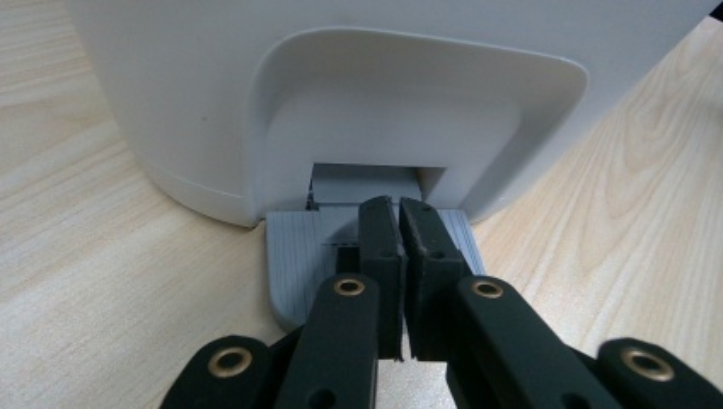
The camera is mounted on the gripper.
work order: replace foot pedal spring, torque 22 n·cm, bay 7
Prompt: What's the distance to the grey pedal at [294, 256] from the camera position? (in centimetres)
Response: 9.3 cm

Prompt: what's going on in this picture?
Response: a black two-fingered gripper is reaching over a grey pedal-like piece at the base of a pale plastic container on a light wood-grain surface.

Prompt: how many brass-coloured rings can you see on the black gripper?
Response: there are four brass-coloured rings.

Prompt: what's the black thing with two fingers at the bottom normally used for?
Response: gripping and picking things up

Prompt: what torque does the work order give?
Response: 22 n·cm

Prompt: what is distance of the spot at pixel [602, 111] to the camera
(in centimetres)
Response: 9.3 cm

